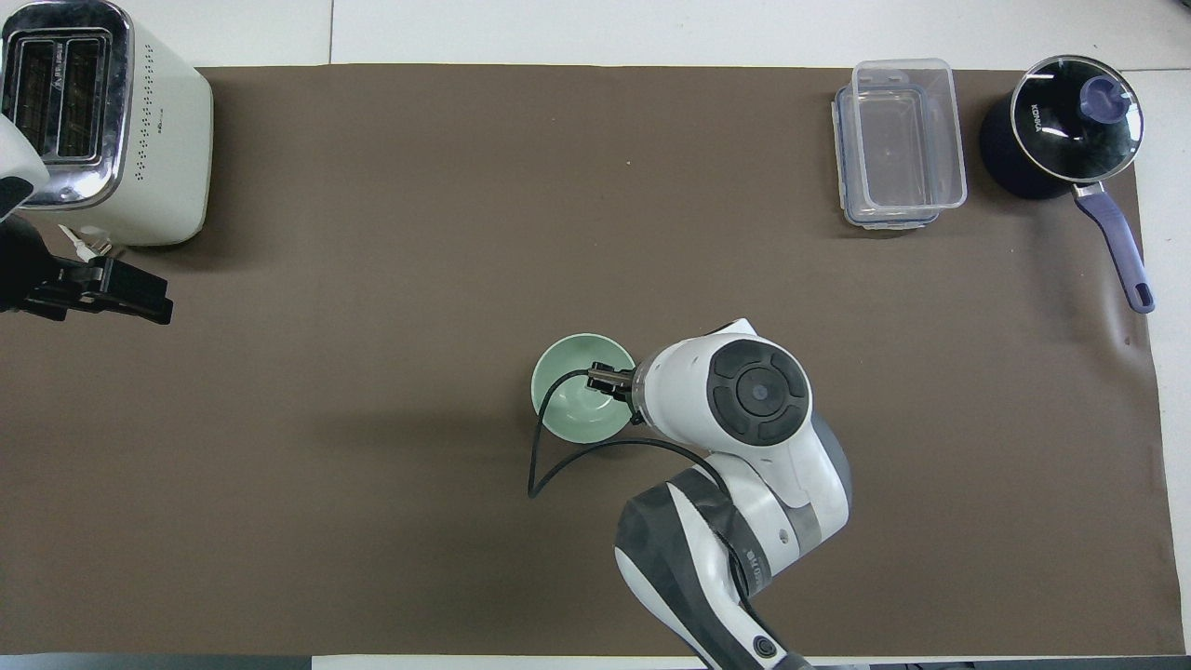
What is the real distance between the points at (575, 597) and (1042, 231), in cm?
80.2
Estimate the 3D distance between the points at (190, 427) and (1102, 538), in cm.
120.2
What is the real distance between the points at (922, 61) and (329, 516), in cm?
102.1
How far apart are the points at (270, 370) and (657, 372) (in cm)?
58.7
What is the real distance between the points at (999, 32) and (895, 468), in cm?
64.0
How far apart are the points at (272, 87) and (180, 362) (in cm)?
40.0
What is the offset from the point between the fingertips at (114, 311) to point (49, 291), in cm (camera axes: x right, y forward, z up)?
2.5, -9.3, 1.0
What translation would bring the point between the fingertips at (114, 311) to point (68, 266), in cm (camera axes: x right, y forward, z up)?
3.8, -9.4, 2.8
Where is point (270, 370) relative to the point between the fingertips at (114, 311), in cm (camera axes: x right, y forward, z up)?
-2.5, 30.7, -6.8
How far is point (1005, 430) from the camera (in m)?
0.844
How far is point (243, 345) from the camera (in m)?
0.852
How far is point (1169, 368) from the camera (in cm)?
84.9
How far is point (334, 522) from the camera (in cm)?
82.8
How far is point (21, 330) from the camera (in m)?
0.862
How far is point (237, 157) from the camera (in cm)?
88.7
